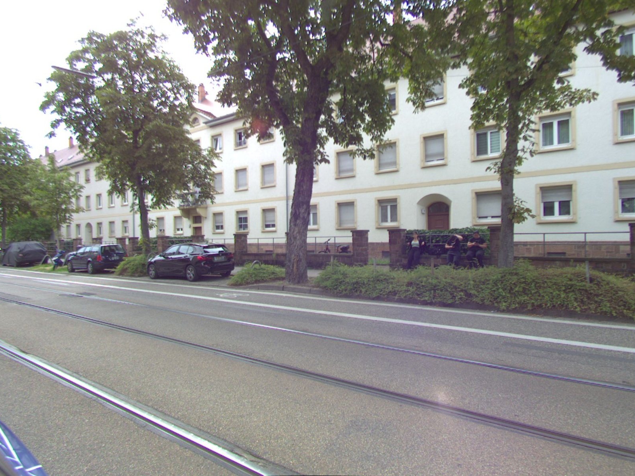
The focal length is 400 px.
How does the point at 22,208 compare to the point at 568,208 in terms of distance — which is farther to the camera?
the point at 22,208

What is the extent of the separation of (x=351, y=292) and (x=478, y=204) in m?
11.6

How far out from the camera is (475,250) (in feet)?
42.7

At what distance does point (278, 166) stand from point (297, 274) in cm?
1568

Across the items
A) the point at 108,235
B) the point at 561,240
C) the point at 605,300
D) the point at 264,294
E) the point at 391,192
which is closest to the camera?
the point at 605,300

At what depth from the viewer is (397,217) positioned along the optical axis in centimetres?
2165

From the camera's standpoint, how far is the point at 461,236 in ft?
43.7

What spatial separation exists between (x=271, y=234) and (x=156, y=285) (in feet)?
45.2

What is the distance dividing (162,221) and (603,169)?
105 feet

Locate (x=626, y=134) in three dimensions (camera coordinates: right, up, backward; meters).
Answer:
(12.19, 3.98, -15.69)

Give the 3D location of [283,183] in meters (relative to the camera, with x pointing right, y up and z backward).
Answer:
(-2.29, 3.55, -26.42)

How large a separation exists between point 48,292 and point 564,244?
19204mm

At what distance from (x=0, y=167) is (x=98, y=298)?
26896 mm

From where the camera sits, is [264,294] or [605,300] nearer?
[605,300]

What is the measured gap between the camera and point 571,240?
1665 cm

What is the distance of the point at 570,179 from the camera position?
1664 cm

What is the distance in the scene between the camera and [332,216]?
2401 centimetres

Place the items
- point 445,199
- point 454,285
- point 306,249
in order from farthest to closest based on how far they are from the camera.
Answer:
1. point 445,199
2. point 306,249
3. point 454,285

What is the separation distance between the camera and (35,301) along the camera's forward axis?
987 cm

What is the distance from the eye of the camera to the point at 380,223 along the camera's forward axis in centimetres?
2225

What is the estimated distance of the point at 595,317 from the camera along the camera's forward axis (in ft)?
23.4

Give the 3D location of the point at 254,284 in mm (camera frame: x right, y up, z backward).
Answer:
(-1958, -1415, -12327)

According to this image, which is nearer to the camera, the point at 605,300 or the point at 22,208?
the point at 605,300
